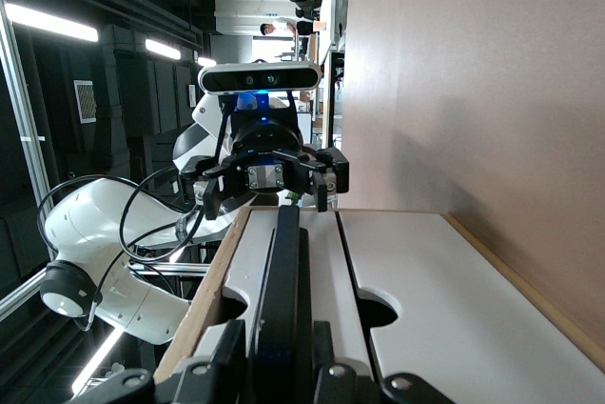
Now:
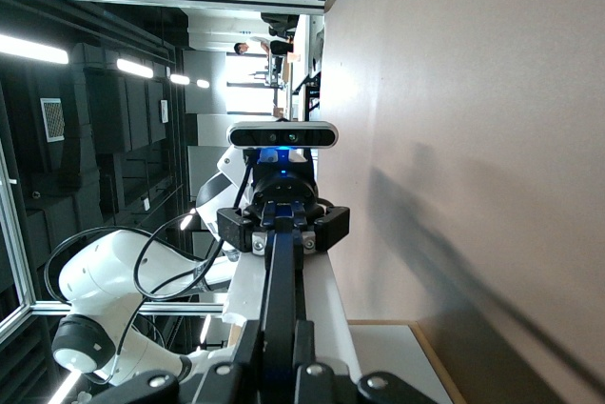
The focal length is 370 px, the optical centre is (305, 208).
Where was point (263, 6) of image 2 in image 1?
out of view
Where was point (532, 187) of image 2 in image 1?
out of view
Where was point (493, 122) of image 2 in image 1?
out of view
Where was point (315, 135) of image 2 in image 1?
moved
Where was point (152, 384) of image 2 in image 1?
on the gripper
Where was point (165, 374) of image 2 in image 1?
on the gripper
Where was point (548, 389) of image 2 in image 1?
out of view
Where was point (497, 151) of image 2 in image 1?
out of view
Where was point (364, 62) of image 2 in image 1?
out of view
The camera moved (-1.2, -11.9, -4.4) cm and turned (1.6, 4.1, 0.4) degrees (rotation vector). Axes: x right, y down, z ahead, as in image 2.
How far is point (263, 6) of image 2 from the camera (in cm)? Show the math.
In image 1: out of view, so can't triangulate
Estimated depth ≈ 115.5 cm
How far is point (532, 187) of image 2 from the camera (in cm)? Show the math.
In image 1: out of view, so can't triangulate
Estimated depth ≈ 23.0 cm
